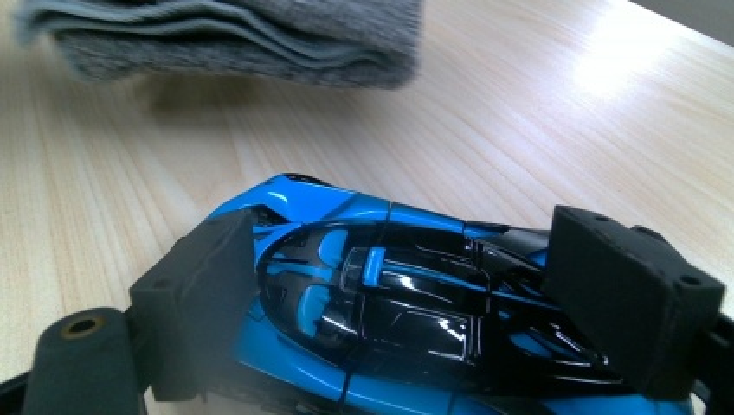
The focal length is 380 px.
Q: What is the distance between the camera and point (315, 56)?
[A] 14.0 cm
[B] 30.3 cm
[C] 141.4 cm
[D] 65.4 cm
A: A
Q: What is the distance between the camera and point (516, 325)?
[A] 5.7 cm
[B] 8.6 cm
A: B
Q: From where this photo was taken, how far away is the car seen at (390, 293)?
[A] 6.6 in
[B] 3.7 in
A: B
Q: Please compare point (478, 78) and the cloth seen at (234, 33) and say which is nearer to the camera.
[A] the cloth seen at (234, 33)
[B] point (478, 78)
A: A
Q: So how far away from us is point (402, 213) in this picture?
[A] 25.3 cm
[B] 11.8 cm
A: B
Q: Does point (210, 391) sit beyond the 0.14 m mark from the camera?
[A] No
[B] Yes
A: A
